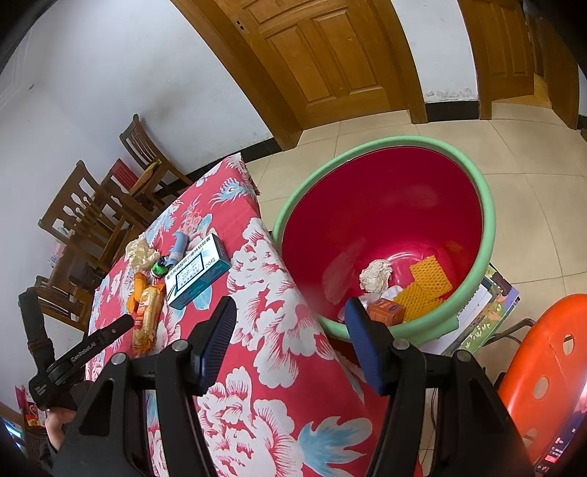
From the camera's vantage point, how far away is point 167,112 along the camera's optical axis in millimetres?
1320

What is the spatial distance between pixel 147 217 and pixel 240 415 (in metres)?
1.560

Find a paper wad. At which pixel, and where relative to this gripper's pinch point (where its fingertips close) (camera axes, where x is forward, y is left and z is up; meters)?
[374, 275], offset (0.264, -0.152, -0.023)

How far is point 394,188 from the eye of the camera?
306 mm

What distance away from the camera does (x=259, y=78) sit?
1.115 m

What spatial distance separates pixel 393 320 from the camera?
29.9 cm

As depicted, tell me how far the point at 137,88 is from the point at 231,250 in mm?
1847

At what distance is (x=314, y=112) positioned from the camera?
1.367m

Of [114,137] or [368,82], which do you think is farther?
[114,137]

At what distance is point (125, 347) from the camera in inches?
10.20

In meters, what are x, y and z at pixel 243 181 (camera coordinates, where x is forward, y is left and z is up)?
(0.354, 0.079, 0.102)

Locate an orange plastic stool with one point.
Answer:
[543,367]

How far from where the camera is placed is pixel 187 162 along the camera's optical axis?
1.774m

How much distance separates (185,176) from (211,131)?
1.727 feet

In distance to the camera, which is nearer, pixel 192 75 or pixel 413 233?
pixel 413 233

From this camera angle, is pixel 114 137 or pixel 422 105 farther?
pixel 114 137

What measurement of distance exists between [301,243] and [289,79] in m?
1.387

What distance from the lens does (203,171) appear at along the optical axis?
6.046 feet

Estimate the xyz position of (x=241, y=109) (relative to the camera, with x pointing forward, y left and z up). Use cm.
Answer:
(126.0, 32.6, 87.1)

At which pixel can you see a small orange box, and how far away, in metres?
(385,310), 0.310 metres
